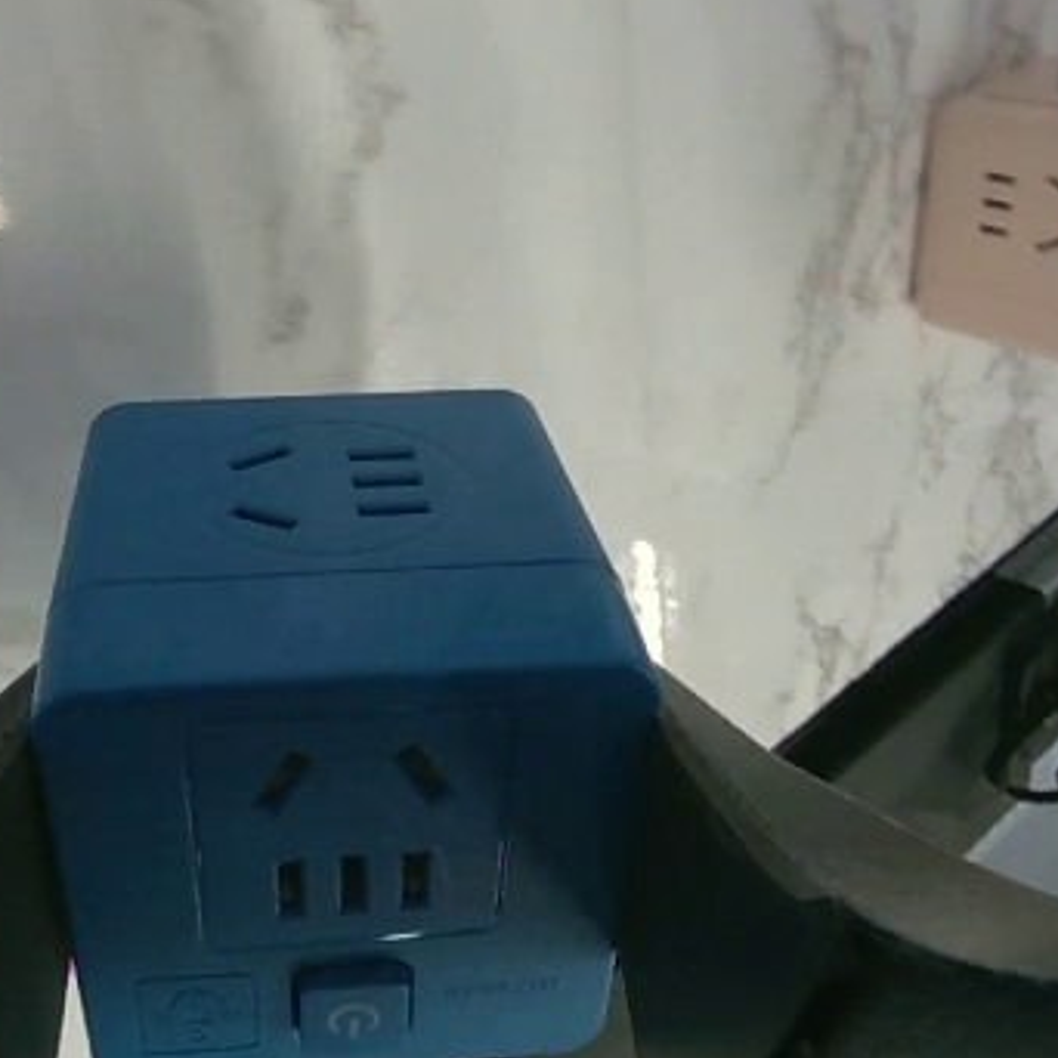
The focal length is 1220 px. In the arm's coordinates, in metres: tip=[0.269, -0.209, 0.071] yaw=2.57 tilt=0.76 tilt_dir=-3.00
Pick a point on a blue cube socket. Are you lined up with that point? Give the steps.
Blue cube socket: pixel (344, 706)
Spot straight below the gripper: (352, 675)
Offset right in the image ≈ -0.021 m
Offset up in the image ≈ 0.018 m, after correcting for the viewing angle (in raw pixels, the point is below the landing spot)
Image right, in the arm's axes = (cos(yaw), sin(yaw)) = (cos(2.57), sin(2.57)) = (-0.841, 0.541)
Image up, in the arm's axes = (-sin(yaw), cos(yaw)) = (-0.541, -0.841)
Move = offset right · image right + offset up · image up = -0.021 · (-0.841, 0.541) + 0.018 · (-0.541, -0.841) = (0.008, -0.026) m
Goal = tip + move = (0.269, -0.209) + (0.008, -0.026) = (0.277, -0.235) m
Length of the move = √(0.008² + (-0.026)²) = 0.027 m
Lined up (within 0.02 m)? 0.027 ≥ 0.02, so no
